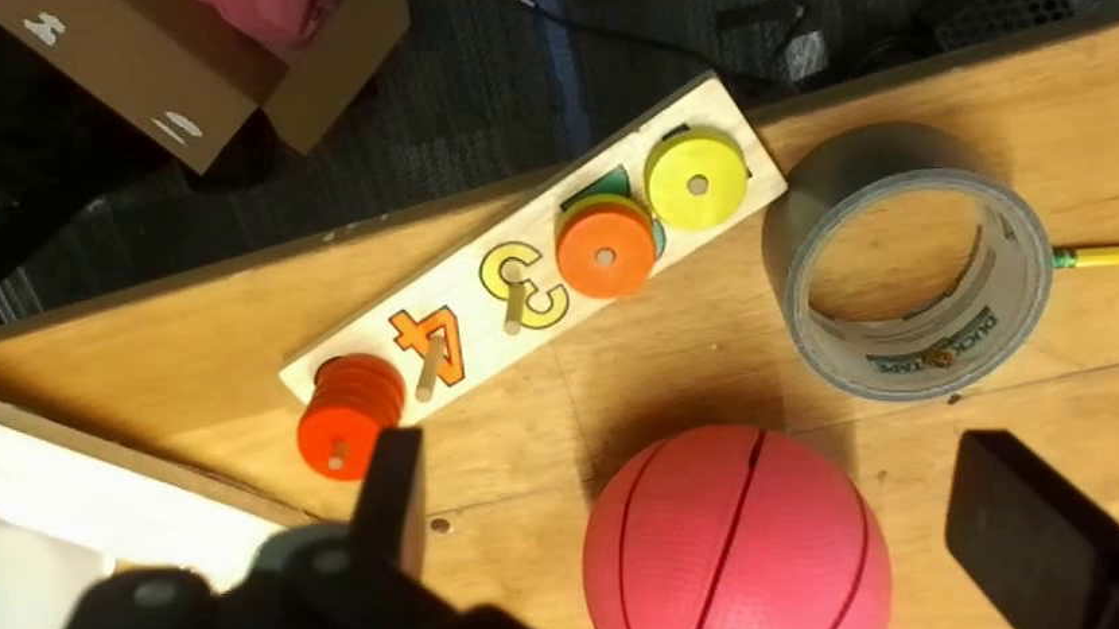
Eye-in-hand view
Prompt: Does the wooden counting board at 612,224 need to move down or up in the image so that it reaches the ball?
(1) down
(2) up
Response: 1

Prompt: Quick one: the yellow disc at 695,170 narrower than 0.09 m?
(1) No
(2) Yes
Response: 2

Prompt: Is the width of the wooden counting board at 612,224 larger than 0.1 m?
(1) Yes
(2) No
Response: 2

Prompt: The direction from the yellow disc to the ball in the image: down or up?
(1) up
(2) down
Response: 2

